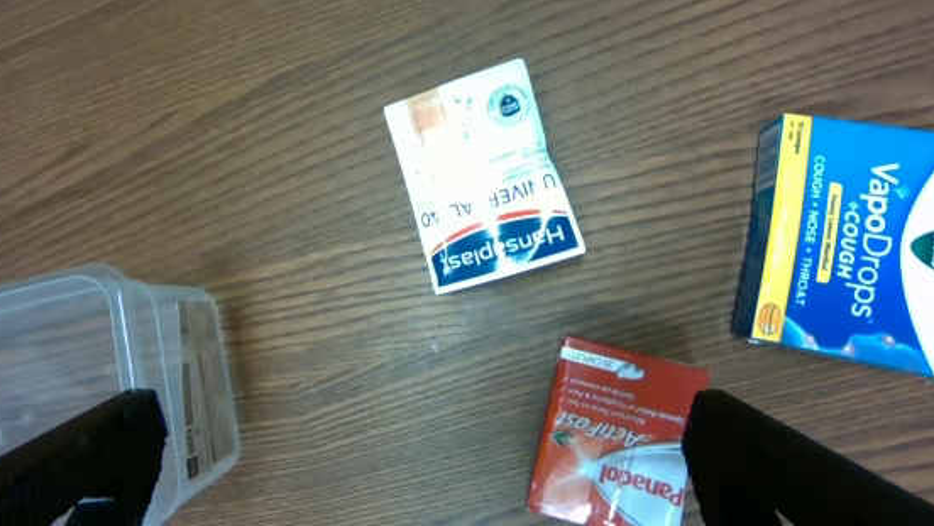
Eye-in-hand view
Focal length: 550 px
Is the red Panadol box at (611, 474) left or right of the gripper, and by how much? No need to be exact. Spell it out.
Four inches right.
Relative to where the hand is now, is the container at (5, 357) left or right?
Left.
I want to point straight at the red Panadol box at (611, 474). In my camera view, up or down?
Down.
